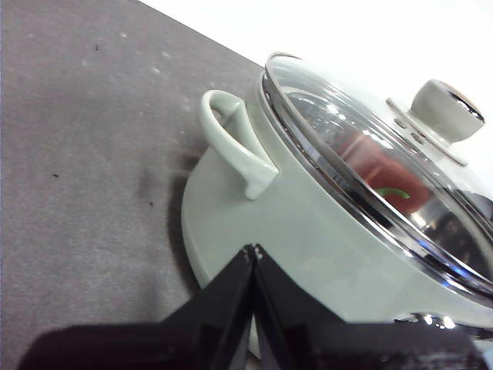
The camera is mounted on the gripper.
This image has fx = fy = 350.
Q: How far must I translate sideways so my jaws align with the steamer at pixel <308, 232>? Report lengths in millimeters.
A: Maybe 30 millimeters right.
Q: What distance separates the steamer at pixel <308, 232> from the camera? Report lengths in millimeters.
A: Looks like 187 millimeters.
